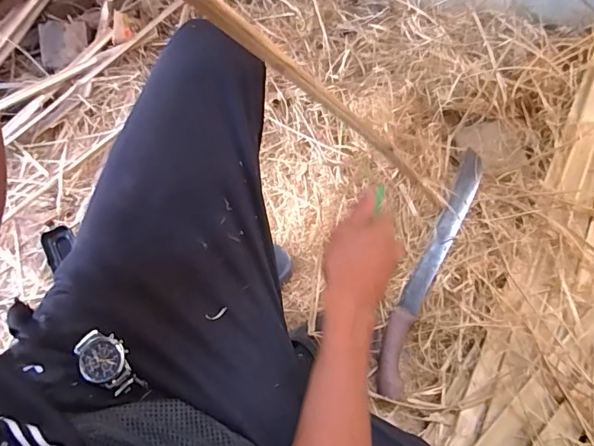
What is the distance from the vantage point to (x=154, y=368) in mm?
385

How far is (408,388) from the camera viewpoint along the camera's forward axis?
0.690 meters

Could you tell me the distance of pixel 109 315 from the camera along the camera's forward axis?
39.3 cm

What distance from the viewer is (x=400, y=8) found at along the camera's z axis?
875 millimetres

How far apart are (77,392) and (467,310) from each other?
51.5 cm

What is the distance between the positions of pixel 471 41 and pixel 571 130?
23.4 centimetres

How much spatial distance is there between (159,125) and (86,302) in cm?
17.4

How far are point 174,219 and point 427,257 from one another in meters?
0.450

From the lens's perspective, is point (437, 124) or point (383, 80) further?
point (383, 80)

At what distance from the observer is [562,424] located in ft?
1.927

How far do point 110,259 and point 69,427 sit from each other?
0.138m

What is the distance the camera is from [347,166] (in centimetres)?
79.0

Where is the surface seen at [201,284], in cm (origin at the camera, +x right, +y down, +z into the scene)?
(-8.5, 5.5, 39.7)

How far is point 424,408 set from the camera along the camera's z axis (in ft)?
2.126

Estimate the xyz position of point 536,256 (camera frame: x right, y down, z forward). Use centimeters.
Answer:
(35.2, 4.9, 65.4)

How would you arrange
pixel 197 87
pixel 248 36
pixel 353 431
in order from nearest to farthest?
1. pixel 248 36
2. pixel 353 431
3. pixel 197 87

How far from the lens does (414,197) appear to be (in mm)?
760

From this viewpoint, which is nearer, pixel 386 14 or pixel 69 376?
pixel 69 376

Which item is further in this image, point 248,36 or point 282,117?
point 282,117

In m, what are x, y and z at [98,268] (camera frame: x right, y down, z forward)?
(-0.178, 0.041, 0.400)

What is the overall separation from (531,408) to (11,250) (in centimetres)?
87.9

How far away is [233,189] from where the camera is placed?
0.414 meters

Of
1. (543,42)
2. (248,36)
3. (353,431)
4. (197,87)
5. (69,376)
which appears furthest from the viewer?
(543,42)
